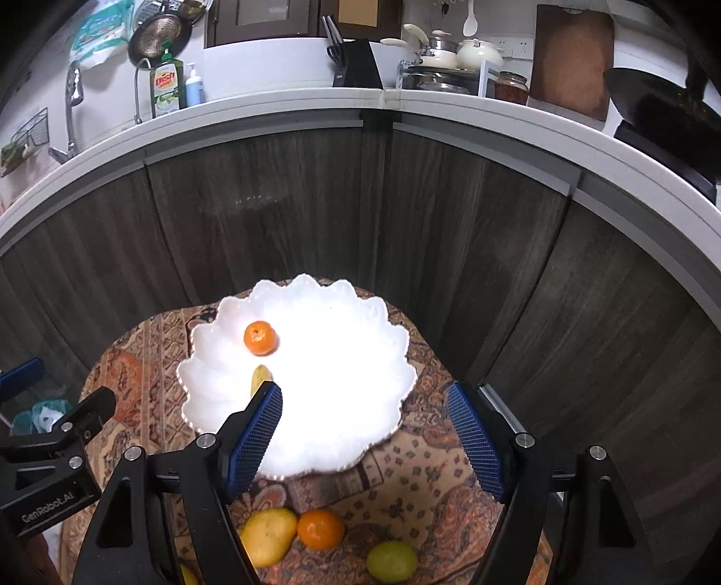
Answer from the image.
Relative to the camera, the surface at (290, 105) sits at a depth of 34.6 centimeters.
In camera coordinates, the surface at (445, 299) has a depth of 44.6 centimeters.
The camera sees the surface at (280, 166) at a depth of 42.8 centimeters.
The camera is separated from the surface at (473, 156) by 29.7 centimeters.
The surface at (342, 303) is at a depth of 39.4 centimeters.
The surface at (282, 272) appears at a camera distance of 57.4 centimeters.
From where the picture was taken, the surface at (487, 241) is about 32.7 centimeters away.
